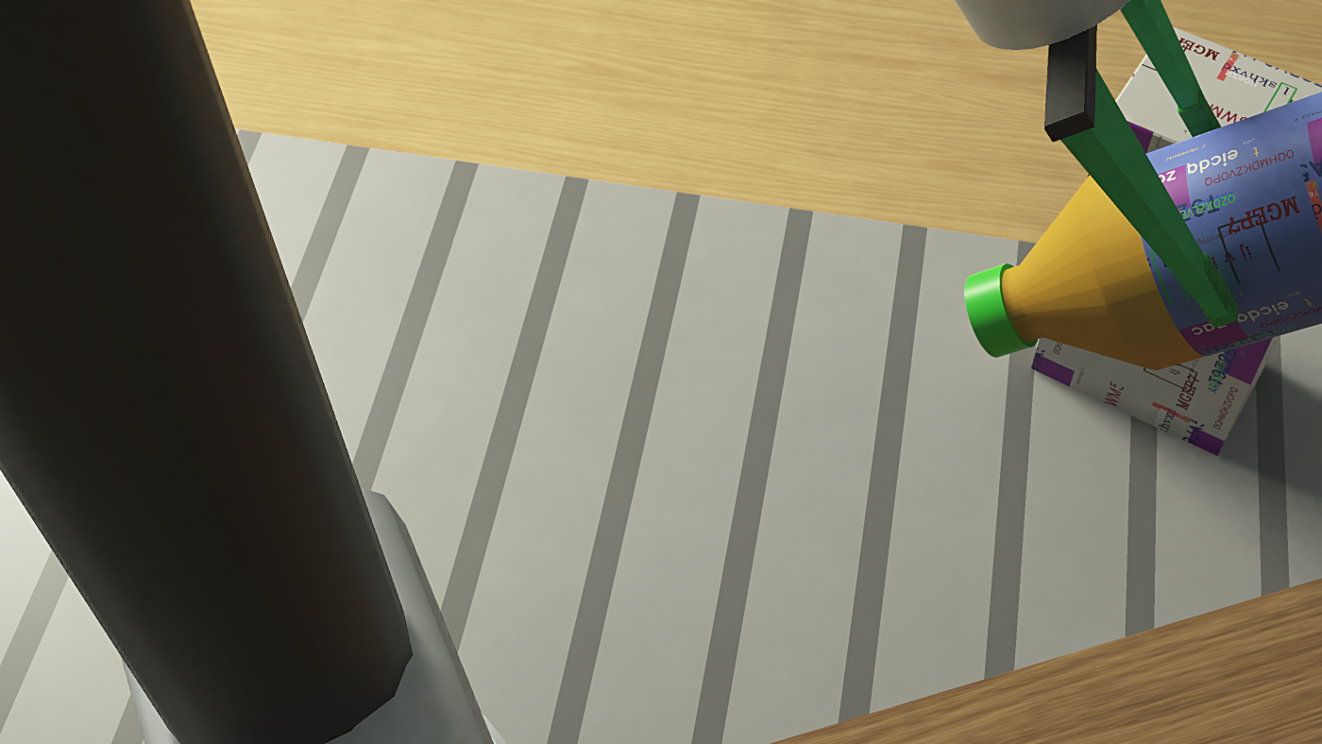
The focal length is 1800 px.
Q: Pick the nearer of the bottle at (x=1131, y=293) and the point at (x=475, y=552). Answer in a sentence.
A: Weighing the bottle at (x=1131, y=293) against the point at (x=475, y=552) for camera distance, the nearer is the bottle at (x=1131, y=293).
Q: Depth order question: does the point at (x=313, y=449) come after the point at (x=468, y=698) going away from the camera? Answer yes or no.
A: No.
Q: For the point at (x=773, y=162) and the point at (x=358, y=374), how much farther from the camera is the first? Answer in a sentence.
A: From the camera, the point at (x=773, y=162) is more distant than the point at (x=358, y=374) by 937 mm.
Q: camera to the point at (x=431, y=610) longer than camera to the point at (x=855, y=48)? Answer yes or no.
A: No.
